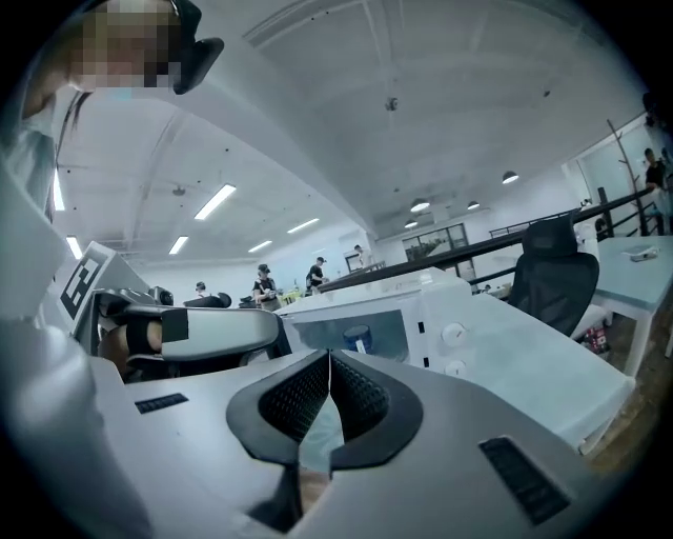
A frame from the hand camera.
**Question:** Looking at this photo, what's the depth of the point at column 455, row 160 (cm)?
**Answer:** Maybe 313.9 cm.

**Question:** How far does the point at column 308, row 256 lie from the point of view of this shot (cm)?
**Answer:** Depth: 568.0 cm.

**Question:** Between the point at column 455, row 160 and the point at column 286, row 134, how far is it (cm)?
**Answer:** ~455.5 cm

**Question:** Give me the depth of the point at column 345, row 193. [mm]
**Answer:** Close to 2512 mm.

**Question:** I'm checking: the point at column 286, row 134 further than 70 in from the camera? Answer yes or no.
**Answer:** no

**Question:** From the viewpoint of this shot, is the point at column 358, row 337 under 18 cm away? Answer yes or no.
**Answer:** no

